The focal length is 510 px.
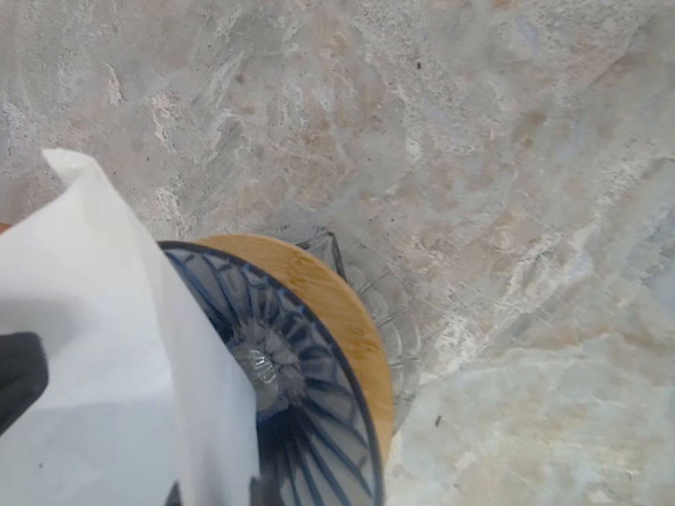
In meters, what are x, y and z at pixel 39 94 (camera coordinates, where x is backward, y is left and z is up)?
(-0.288, 0.190, 0.095)

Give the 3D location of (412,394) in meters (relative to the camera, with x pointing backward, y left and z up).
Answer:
(-0.269, -0.033, -0.064)

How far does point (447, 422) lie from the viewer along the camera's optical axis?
0.879 feet

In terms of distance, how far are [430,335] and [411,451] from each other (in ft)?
0.177

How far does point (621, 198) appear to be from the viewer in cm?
25.8

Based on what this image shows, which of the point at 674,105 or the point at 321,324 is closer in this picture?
the point at 321,324

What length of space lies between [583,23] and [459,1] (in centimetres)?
5.4

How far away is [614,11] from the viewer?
0.257m

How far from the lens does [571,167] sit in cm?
26.0

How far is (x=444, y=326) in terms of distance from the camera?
267mm

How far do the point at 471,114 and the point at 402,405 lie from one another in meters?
0.137

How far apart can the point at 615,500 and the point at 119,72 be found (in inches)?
12.60

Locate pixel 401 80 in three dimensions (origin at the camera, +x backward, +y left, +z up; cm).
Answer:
(-26.6, -2.9, 8.2)

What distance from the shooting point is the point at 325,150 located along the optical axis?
271 mm

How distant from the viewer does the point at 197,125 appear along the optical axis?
278 millimetres

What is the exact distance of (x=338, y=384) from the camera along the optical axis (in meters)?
0.114

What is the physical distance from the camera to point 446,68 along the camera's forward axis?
0.865 feet

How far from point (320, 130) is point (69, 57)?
0.546 ft

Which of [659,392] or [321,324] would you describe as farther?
[659,392]

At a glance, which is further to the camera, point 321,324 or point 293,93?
point 293,93

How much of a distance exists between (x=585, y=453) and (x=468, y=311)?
7.3 centimetres
